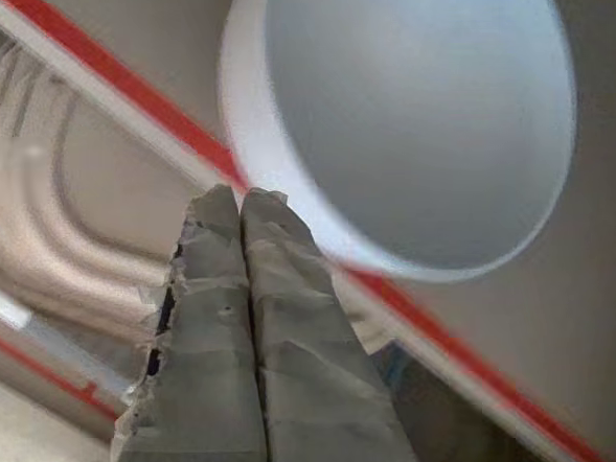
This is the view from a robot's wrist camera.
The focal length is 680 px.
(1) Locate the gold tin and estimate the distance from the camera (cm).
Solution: This photo doesn't show any gold tin.
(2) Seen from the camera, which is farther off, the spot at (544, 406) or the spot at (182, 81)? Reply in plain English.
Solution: The spot at (544, 406) is more distant.
